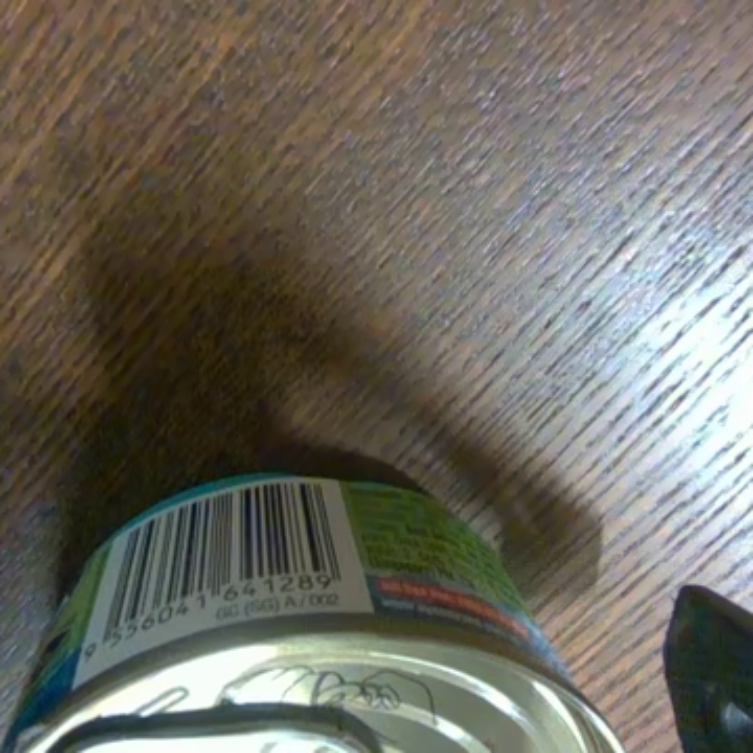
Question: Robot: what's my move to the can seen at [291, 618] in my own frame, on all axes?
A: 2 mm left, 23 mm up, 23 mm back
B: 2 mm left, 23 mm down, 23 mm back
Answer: A

